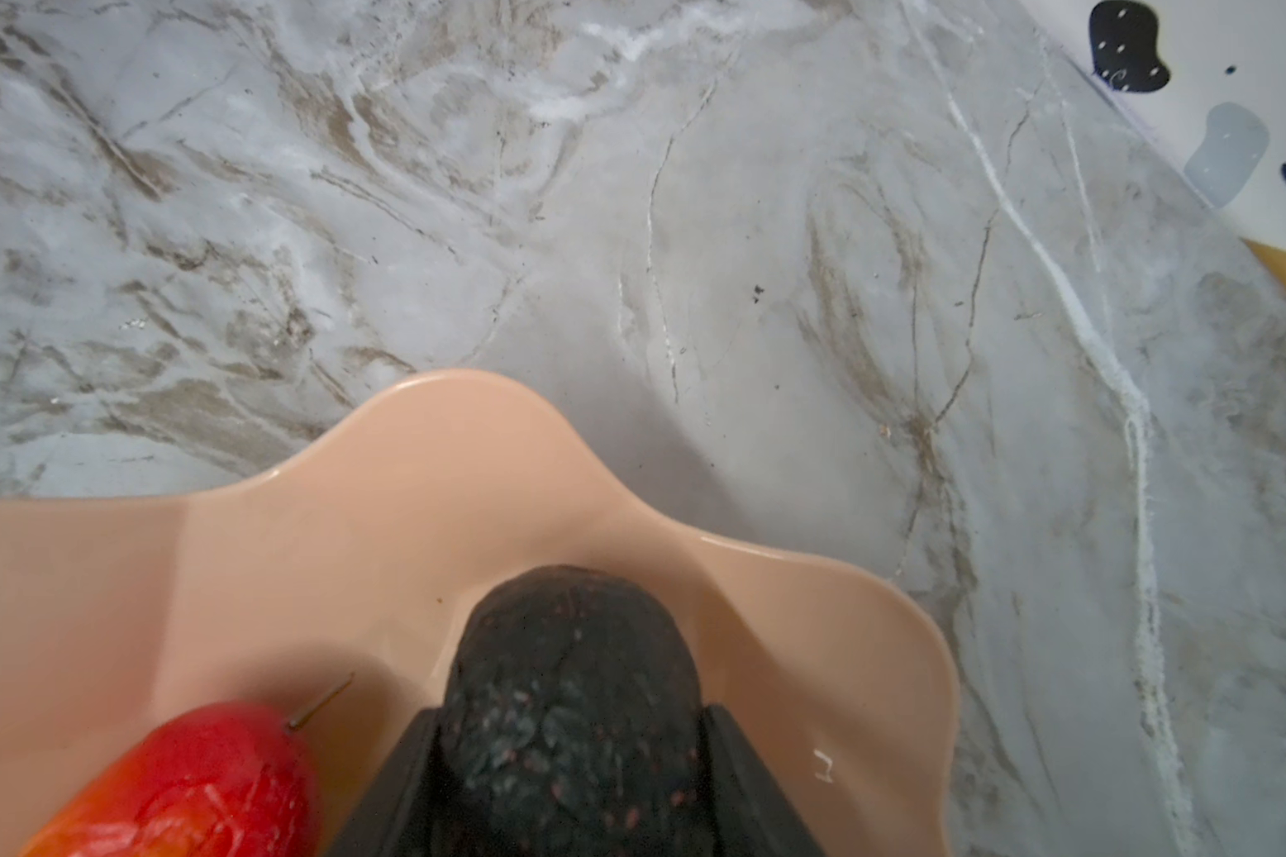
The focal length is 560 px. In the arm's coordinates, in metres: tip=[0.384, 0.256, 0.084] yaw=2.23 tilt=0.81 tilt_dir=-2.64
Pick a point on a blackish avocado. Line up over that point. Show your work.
Blackish avocado: at (575, 828)
Going straight down, the gripper lands at: (566, 735)
Gap right in the image ≈ -0.004 m
Gap up in the image ≈ -0.005 m
Image right, in the arm's axes = (cos(yaw), sin(yaw)) = (cos(2.23), sin(2.23)) = (-0.612, 0.790)
Image up, in the arm's axes = (-sin(yaw), cos(yaw)) = (-0.790, -0.612)
Move = gap right × image right + gap up × image up = -0.004 × (-0.612, 0.790) + (-0.005) × (-0.790, -0.612) = (0.006, 0.000) m
Goal = tip + move = (0.384, 0.256) + (0.006, 0.000) = (0.390, 0.256) m
Distance to move = √(0.006² + 0.000²) = 0.006 m
Already lined up (within 0.02 m)? 0.006 < 0.02, so yes
